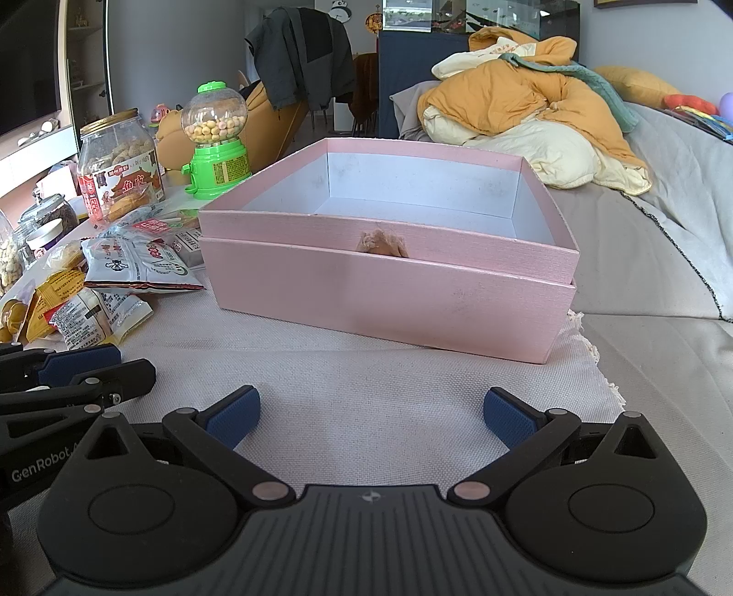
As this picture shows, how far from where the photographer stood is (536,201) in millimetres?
197

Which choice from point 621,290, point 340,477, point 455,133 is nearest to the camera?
point 340,477

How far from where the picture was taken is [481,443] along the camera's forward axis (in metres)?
0.132

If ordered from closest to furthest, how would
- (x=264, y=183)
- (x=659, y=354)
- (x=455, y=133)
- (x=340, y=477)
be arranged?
(x=340, y=477) → (x=264, y=183) → (x=659, y=354) → (x=455, y=133)

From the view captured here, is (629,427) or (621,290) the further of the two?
(621,290)

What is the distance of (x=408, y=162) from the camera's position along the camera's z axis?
301mm

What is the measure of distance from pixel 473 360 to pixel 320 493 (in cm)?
12.8

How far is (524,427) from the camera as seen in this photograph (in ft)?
0.310

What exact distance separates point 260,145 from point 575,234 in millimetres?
1373

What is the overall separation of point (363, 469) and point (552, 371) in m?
0.109

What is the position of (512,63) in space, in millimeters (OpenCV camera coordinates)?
(428, -749, 775)

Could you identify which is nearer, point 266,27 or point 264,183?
point 264,183

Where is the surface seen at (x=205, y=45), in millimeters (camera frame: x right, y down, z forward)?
(-1940, -3085, 2719)

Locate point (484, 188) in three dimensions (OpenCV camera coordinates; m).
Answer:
(0.107, -0.115, 0.298)

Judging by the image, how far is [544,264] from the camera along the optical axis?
0.121 meters

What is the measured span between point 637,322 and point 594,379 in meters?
0.276

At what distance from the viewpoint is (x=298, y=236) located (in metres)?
0.146

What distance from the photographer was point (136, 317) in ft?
0.599

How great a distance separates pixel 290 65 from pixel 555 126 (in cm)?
101.5

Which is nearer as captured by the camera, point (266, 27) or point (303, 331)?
point (303, 331)

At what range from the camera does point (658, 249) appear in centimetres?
44.6

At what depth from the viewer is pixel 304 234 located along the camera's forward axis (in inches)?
5.67

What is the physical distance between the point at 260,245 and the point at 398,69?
1.468 metres
